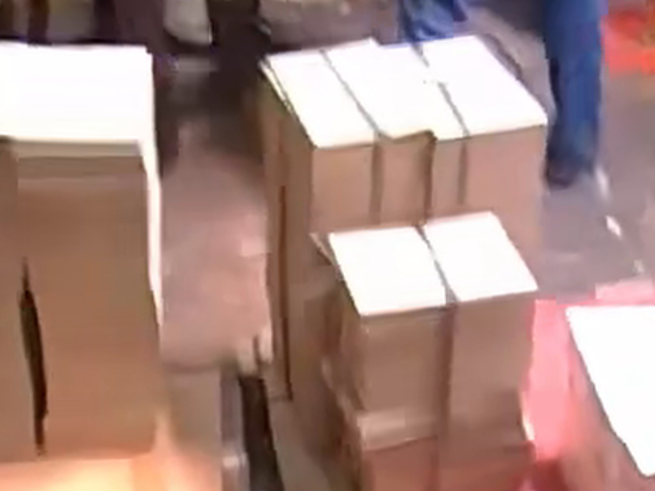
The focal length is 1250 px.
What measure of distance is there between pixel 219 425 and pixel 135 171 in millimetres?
405

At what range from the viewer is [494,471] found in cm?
162.3

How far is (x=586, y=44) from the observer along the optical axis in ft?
7.338

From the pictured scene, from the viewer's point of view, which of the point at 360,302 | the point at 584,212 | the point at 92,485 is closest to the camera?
the point at 360,302

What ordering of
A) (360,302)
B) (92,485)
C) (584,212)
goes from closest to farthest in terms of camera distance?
(360,302) → (92,485) → (584,212)

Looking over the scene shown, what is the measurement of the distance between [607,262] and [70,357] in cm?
89.4

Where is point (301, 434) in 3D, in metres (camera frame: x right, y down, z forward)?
(-0.037, 0.264, 1.744)

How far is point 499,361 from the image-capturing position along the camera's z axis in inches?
60.48

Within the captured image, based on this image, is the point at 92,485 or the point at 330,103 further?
the point at 92,485

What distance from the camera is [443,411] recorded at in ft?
4.908

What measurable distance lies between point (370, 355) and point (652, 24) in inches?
59.56

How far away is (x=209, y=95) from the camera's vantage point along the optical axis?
2880mm

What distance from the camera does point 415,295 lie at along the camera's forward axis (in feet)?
4.714

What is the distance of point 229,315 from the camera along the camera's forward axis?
197.7cm

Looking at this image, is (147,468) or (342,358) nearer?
(342,358)

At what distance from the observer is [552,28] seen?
2.293m

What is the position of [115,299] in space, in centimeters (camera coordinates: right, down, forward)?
(-28.5, 7.3, 169.4)

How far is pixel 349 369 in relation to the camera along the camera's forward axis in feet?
4.933

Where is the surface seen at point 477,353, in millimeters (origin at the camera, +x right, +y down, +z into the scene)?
(186, 134, 1536)

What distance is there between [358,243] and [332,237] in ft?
0.132

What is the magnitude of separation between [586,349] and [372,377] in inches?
10.33

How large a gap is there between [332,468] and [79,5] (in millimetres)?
1500

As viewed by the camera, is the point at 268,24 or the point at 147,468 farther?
the point at 268,24
